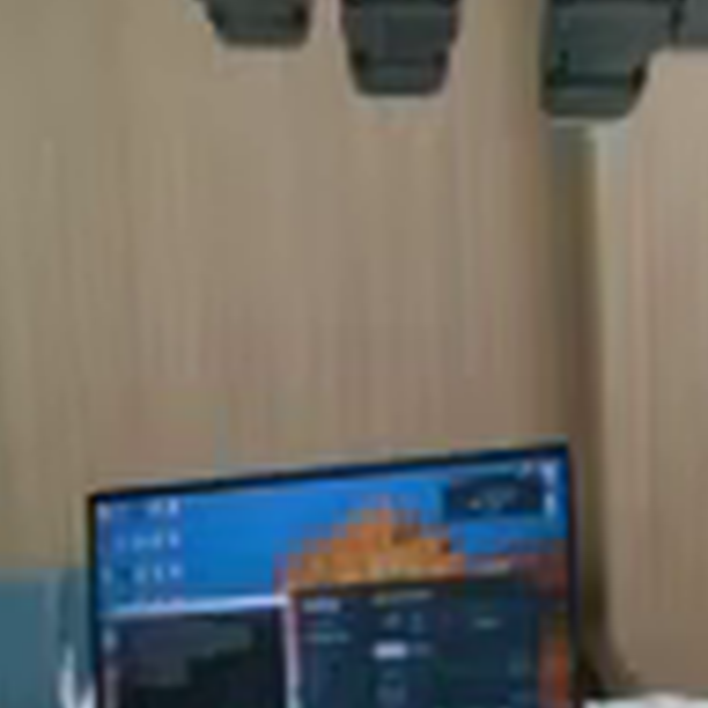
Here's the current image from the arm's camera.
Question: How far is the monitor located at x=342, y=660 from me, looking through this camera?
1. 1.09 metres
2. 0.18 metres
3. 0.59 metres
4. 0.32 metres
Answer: 1

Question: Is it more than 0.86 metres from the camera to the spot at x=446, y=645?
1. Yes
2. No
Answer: 1

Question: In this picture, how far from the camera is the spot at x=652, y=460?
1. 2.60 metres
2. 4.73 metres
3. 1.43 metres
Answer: 1

